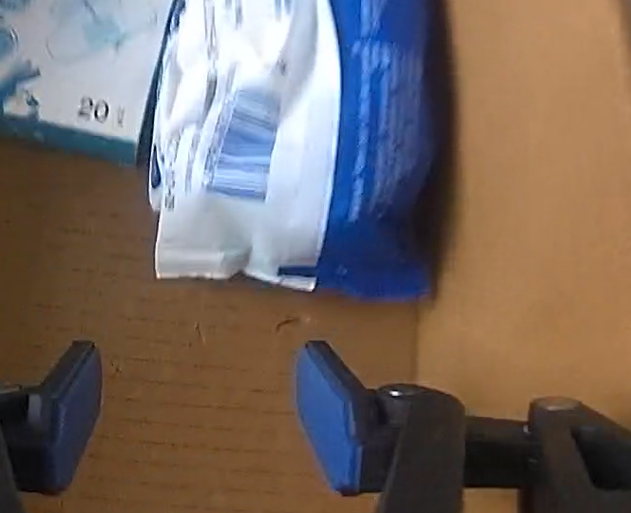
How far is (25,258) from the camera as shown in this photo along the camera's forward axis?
203mm

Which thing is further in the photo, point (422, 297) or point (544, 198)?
point (422, 297)

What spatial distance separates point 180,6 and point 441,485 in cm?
17.6

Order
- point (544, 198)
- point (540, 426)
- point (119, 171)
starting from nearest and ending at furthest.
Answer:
1. point (540, 426)
2. point (544, 198)
3. point (119, 171)

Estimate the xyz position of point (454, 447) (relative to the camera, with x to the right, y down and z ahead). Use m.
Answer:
(0.019, 0.025, 0.091)

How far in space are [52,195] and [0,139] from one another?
0.025m

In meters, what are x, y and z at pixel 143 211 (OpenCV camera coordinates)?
(-0.053, -0.014, 0.215)

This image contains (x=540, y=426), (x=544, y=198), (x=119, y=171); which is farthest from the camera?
(x=119, y=171)

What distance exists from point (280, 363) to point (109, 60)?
0.105 meters

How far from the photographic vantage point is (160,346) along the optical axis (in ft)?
0.673

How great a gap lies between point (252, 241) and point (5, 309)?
77 millimetres

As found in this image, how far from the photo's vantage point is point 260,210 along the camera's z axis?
191mm

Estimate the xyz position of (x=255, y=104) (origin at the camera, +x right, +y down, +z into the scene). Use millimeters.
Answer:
(-16, -41, 189)

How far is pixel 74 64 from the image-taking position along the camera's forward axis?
0.201 m

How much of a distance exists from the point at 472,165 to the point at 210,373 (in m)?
0.097

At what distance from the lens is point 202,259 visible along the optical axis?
0.194m

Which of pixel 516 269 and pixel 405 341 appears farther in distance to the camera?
pixel 405 341

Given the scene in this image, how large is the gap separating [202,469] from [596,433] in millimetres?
132

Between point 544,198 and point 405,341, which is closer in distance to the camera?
point 544,198

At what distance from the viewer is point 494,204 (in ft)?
0.628

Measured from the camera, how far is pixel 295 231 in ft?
0.631

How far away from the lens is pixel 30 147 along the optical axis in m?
0.209

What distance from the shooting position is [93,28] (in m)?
0.204
